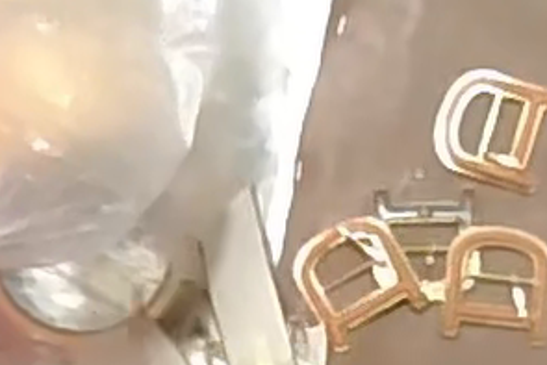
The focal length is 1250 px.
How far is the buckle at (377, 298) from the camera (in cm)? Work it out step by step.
Edge pixels: (326, 227), (374, 321)
Physical size ≈ 4.7 cm
Size in the image = √((374 - 326)² + (321 - 227)²) = 106 px
Depth = focal length · physical size / size in the image = 1250 · 4.7 / 106 = 55.4 cm
